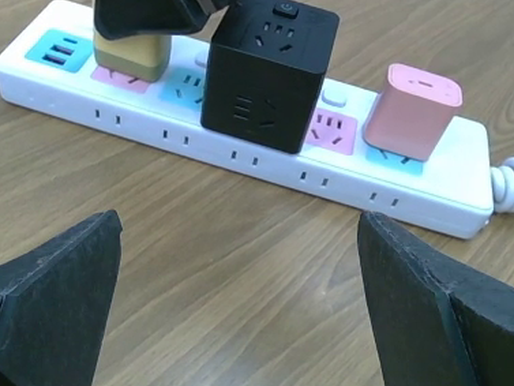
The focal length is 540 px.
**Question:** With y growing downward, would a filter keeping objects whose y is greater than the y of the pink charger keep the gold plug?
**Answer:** no

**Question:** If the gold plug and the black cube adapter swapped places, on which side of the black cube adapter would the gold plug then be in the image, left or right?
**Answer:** right

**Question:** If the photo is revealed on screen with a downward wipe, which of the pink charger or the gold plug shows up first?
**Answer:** the gold plug

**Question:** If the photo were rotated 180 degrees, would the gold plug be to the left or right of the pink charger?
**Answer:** right

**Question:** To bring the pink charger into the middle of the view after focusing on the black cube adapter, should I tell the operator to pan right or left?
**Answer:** right

